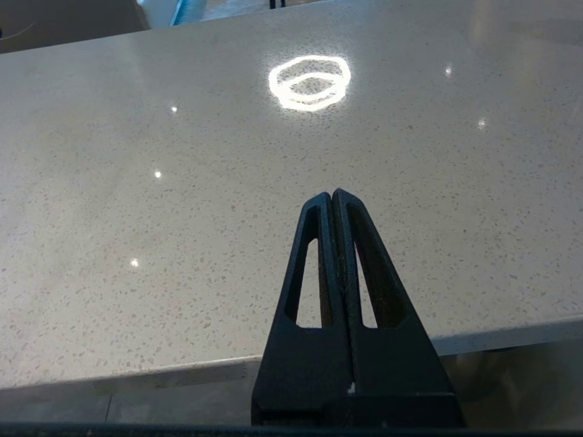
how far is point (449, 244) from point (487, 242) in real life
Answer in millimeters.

Roughly 29 millimetres

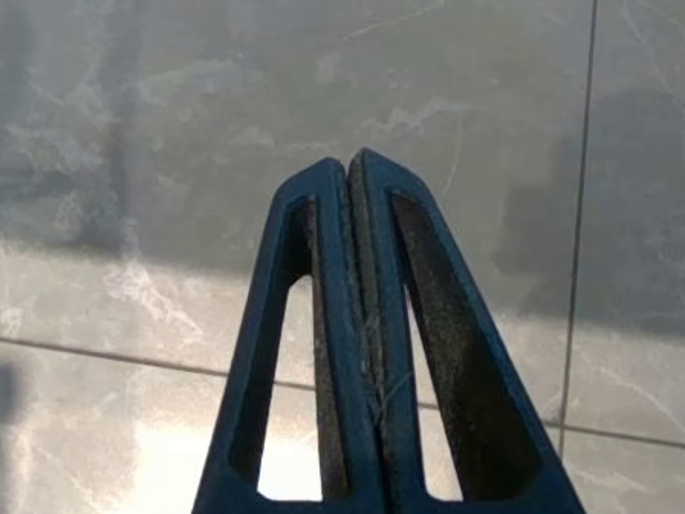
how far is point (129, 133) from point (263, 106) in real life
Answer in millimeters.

Roughly 109 millimetres

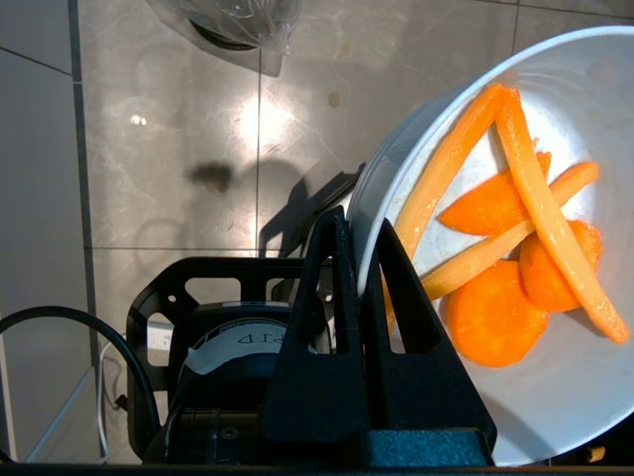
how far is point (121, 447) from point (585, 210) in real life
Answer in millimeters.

Roughly 1208 millimetres

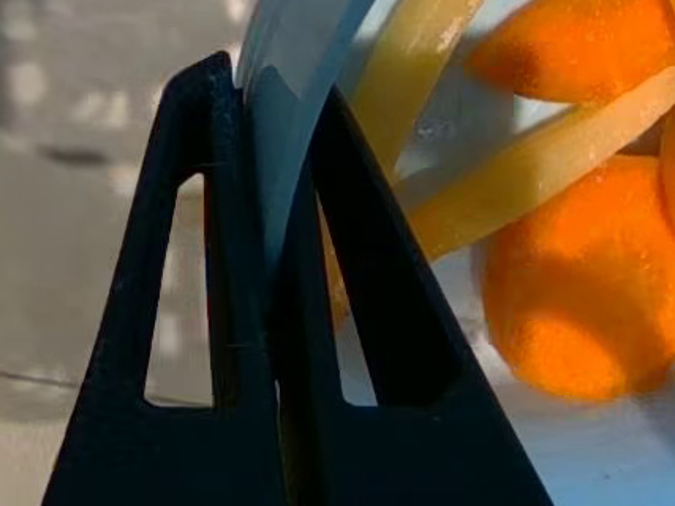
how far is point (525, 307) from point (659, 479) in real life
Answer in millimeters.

Roughly 34 millimetres

